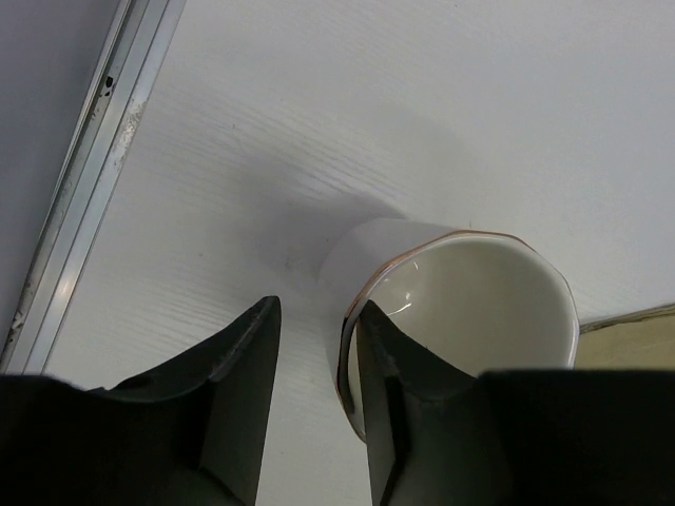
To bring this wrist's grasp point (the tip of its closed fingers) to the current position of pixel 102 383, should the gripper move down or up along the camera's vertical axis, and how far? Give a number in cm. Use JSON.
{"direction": "down", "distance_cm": 5.2}

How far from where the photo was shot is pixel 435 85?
22.6 cm

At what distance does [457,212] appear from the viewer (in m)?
0.24

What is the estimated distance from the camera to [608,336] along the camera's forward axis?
268mm

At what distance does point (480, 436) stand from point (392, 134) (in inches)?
8.25

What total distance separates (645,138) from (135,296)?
0.32m

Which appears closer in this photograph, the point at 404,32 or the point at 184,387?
the point at 184,387

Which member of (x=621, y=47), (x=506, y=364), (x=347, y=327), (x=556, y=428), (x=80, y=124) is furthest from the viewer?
(x=621, y=47)

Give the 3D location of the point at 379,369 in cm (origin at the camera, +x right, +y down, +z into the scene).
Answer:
(0.9, 2.3, 8.5)

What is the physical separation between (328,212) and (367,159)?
1.42 inches

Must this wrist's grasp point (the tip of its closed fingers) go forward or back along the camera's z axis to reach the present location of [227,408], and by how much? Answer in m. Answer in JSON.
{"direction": "back", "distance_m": 0.069}

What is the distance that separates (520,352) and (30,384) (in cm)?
16.3

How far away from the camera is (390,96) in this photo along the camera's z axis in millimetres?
224

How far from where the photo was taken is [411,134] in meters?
0.23

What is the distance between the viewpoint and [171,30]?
20.3 cm

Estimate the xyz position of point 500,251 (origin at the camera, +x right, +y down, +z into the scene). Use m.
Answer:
(0.061, -0.003, 0.150)

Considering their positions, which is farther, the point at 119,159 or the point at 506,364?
the point at 119,159

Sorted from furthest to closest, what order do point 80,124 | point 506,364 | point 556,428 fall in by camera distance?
point 80,124, point 506,364, point 556,428

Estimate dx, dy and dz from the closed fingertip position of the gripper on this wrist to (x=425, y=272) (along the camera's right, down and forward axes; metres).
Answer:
(0.055, -0.010, 0.071)

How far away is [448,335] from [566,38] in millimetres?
183

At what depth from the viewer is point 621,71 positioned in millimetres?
241

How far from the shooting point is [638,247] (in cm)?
26.3

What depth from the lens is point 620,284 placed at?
265 millimetres

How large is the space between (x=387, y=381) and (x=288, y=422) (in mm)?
193

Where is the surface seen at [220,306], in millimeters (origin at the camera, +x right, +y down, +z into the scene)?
(-63, 26, 230)

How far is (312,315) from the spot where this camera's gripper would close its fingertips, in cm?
9.1

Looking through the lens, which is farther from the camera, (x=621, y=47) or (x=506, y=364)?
(x=621, y=47)
